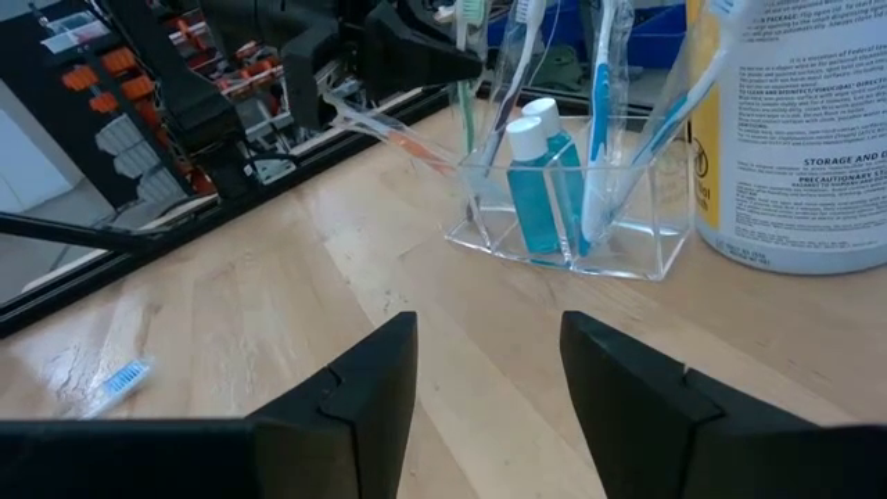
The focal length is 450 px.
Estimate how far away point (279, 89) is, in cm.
204.0
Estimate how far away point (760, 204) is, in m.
0.221
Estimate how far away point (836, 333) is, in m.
0.207
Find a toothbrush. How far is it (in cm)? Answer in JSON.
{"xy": [596, 179], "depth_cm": 26.9}
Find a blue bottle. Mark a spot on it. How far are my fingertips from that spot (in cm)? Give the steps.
Where the fingertips would meet: pixel (489, 328), depth ≈ 10.9 cm
Blue bottle: pixel (524, 132), depth ≈ 26.6 cm
Forward = object depth − fingertip depth = 26.6 − 10.9 = 15.7 cm
Right of the fingertips ≈ 3.6 cm
Down from the fingertips ≈ -9.0 cm
Total distance = √(forward² + right² + down²) = √(15.7² + 3.6² + (-9.0)²) = 18.5 cm
